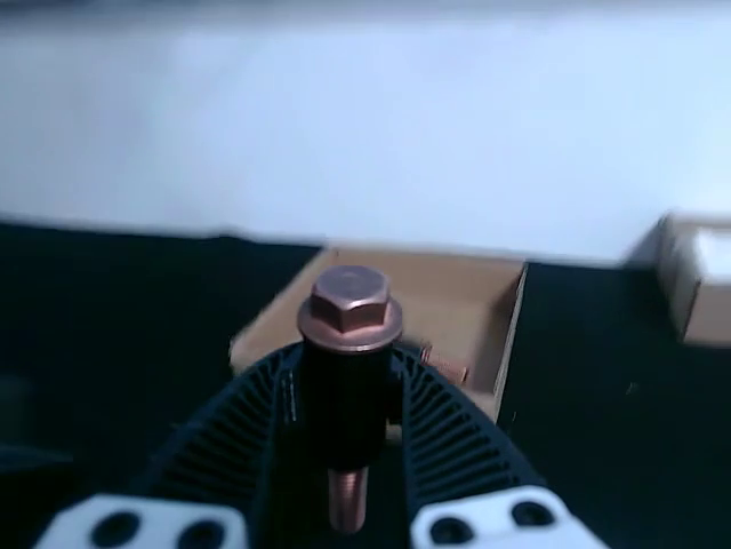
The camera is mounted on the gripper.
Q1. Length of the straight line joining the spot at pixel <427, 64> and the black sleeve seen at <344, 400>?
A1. 358 mm

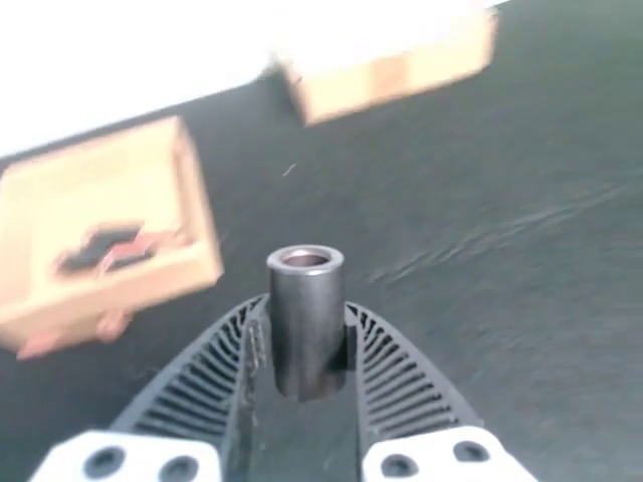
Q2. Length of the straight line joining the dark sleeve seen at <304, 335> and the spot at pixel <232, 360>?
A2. 20 mm

